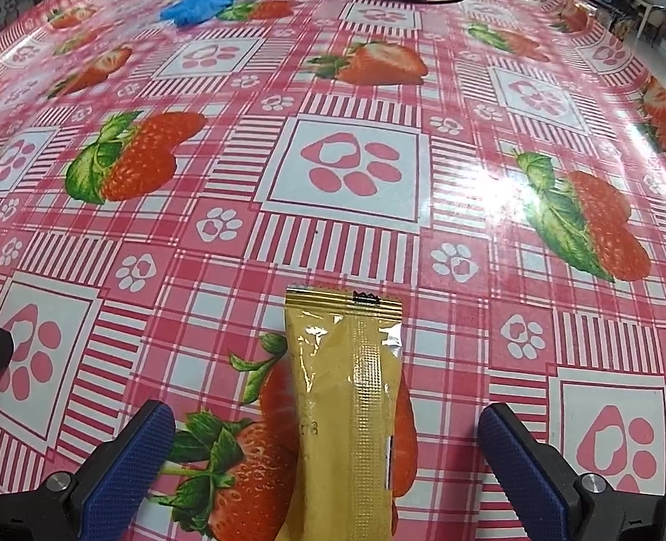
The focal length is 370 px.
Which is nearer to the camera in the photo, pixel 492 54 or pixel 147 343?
pixel 147 343

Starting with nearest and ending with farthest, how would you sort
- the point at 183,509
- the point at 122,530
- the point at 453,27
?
the point at 122,530 → the point at 183,509 → the point at 453,27

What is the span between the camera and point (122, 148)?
0.587 feet

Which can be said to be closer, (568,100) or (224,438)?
(224,438)

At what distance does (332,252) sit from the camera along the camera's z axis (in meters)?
0.141

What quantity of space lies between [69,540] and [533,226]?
194 mm

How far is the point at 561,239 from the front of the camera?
14.8 centimetres

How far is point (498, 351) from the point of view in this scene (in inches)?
4.76

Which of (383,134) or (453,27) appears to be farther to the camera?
(453,27)

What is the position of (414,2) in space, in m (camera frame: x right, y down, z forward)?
(0.094, -0.308, 0.330)

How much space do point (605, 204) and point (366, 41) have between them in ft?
0.688

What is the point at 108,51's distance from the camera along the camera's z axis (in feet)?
0.891

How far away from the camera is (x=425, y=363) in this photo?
0.389 ft

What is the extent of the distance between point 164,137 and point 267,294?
122mm

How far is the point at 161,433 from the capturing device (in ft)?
0.302

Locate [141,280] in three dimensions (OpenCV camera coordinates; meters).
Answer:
(-0.077, 0.003, 0.133)

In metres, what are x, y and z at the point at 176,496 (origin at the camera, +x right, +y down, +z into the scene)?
(-0.050, 0.071, 0.092)

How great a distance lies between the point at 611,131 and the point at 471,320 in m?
0.217

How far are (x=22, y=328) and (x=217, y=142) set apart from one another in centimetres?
13.3

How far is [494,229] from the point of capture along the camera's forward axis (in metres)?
0.150

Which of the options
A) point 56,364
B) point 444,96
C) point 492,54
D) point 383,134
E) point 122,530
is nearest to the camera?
point 122,530

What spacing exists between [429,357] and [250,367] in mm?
61

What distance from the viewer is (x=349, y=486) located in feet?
0.273
